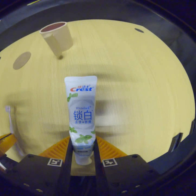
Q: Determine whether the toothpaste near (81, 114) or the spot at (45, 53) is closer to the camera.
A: The toothpaste near (81, 114).
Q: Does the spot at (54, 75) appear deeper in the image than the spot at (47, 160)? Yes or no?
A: Yes.
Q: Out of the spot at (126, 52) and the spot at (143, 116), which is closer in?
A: The spot at (143, 116).
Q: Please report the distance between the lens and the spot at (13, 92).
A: 19.2 cm.
